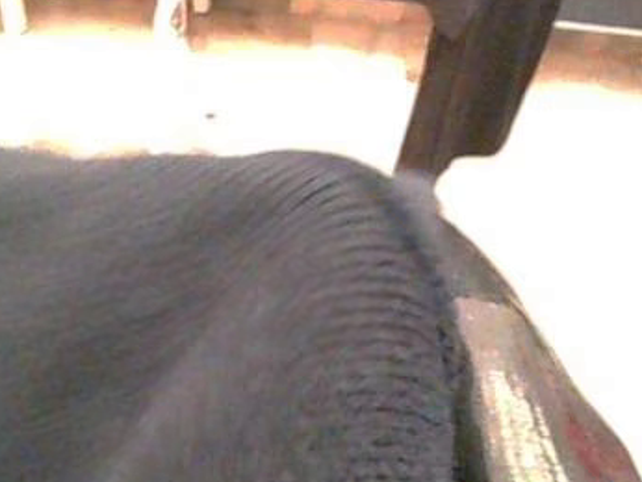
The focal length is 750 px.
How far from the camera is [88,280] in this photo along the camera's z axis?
6.6 cm

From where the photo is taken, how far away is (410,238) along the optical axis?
0.063 meters

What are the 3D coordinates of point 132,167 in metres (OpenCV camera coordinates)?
(-0.018, -0.007, 0.070)

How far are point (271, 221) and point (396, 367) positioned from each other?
0.054 ft

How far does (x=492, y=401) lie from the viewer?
61 millimetres

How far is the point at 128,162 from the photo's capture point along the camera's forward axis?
7.0 centimetres

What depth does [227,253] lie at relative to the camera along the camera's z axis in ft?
0.209

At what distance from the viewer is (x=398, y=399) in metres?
0.055

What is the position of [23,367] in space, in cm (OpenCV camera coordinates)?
(-2.7, 1.2, 6.6)

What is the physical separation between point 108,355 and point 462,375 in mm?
31

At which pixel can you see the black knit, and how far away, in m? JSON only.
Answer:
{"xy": [128, 336], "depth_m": 0.064}

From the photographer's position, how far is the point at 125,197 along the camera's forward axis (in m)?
0.068

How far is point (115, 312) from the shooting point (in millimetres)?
65
